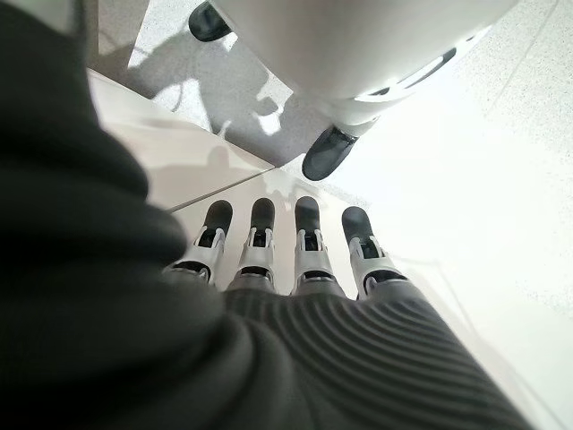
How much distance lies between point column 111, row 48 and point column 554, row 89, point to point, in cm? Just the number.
85.8
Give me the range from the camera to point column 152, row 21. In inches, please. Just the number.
21.5
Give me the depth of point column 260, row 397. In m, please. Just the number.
0.047
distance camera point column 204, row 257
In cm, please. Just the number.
9.5
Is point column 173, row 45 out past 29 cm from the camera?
yes
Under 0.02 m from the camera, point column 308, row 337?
no
